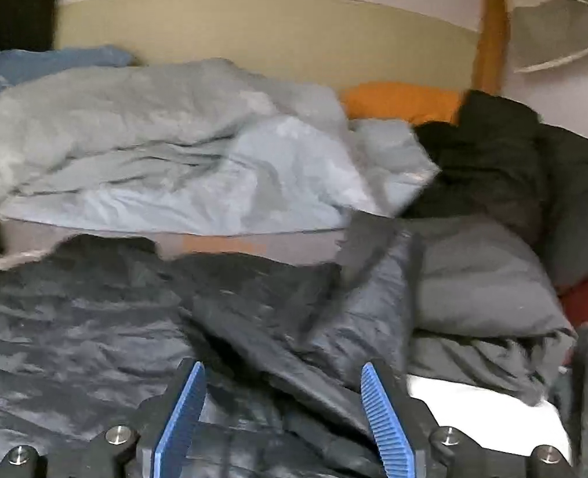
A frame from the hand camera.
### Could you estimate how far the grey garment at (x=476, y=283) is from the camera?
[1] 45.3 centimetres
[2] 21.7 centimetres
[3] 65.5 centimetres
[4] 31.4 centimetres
4

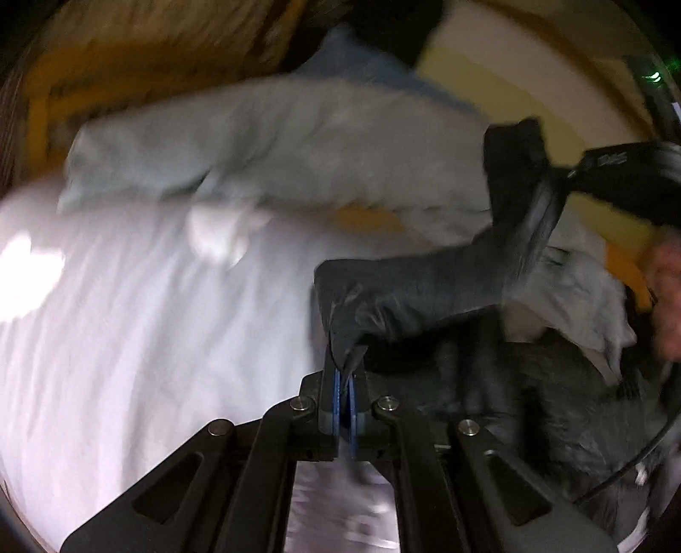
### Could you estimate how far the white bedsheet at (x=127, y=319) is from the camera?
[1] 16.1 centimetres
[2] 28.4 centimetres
1

